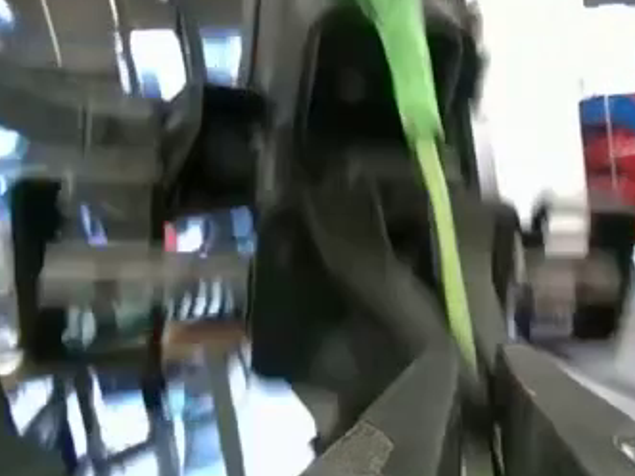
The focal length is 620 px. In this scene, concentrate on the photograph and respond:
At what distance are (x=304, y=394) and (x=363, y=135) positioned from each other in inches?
3.11

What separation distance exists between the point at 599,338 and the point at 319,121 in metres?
0.12

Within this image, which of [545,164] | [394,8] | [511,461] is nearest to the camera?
[511,461]

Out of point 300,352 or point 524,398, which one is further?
point 300,352

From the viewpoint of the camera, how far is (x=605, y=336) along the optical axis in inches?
8.05

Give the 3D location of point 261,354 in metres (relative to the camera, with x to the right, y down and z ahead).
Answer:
(-0.014, 0.031, 0.171)

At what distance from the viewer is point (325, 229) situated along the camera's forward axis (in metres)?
0.16

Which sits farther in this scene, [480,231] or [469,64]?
[469,64]

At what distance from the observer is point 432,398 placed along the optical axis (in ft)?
0.26

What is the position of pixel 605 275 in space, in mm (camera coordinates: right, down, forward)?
(98, 13, 198)

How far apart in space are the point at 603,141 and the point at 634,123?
24.9 centimetres

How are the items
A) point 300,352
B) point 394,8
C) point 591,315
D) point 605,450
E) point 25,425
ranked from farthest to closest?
point 25,425, point 591,315, point 300,352, point 394,8, point 605,450

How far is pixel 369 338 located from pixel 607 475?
3.94 inches

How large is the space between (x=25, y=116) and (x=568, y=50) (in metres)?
4.48

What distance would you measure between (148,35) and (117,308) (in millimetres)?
4435

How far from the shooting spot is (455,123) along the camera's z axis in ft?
0.62

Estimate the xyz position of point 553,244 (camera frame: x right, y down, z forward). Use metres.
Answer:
(0.078, 0.002, 0.196)

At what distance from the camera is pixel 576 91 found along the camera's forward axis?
420.0 centimetres

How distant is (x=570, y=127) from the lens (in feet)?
13.74

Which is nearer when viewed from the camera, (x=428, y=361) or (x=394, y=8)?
(x=428, y=361)

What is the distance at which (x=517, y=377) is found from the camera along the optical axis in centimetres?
8.5

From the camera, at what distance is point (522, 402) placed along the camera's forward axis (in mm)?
80

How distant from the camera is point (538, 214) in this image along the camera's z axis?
0.20 meters
